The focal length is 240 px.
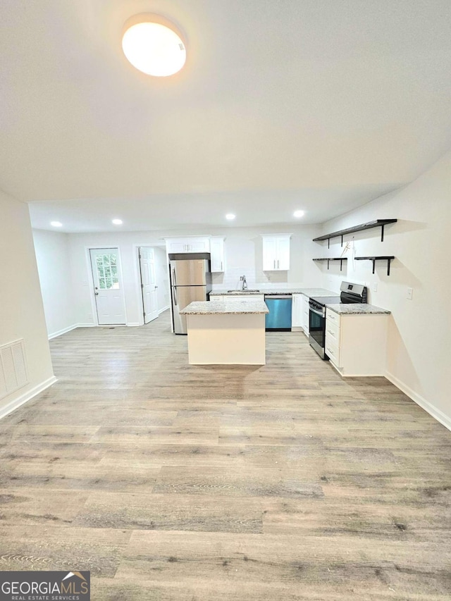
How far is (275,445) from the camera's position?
204cm

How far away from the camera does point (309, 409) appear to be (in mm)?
2523

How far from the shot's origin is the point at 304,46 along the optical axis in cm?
144

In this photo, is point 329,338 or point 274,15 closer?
point 274,15

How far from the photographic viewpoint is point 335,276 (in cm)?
496

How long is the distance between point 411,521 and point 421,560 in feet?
0.69

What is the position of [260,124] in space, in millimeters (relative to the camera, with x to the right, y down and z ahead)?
(288, -1456, 1950)

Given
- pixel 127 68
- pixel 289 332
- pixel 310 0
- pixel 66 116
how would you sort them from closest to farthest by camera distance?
pixel 310 0, pixel 127 68, pixel 66 116, pixel 289 332

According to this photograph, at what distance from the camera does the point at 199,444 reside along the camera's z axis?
207 cm

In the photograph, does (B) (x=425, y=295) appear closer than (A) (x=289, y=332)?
Yes

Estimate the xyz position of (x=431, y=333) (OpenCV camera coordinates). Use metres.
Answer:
(2.10, 0.34, 2.40)

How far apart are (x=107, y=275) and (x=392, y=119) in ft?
20.9

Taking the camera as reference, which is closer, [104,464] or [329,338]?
[104,464]

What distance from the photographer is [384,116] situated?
1.85 meters

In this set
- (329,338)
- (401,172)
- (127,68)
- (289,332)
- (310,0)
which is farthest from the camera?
(289,332)

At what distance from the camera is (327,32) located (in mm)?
1366

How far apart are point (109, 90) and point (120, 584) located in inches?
116

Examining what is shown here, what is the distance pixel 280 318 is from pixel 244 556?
4.31m

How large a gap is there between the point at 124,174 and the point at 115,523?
9.54ft

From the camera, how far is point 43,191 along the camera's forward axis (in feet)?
8.95

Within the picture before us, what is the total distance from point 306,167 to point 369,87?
2.53ft

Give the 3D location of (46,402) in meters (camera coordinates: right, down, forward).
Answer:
(-2.15, 1.23, 2.83)

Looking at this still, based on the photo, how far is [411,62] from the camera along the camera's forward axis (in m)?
1.51
